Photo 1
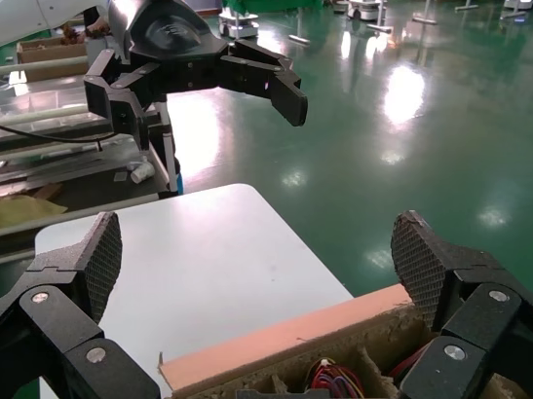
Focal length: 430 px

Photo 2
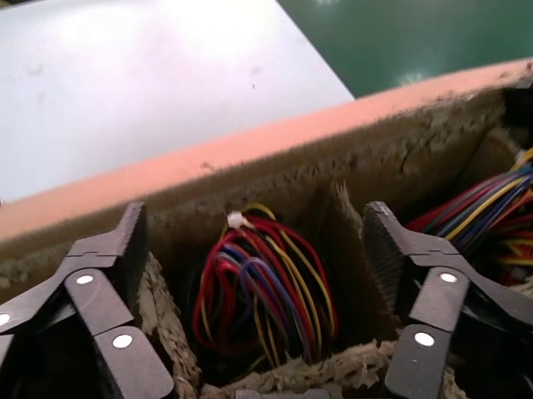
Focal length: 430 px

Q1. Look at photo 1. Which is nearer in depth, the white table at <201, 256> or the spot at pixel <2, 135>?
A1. the white table at <201, 256>

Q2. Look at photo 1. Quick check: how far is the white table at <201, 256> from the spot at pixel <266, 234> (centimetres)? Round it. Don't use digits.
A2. sixteen centimetres

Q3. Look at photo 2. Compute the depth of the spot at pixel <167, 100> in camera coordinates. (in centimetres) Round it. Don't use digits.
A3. fifty-six centimetres

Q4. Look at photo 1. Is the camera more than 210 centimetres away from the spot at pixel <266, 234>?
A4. no

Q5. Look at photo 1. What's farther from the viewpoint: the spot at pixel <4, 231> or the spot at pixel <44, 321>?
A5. the spot at pixel <4, 231>

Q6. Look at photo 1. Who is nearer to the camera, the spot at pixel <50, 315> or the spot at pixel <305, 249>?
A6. the spot at pixel <50, 315>

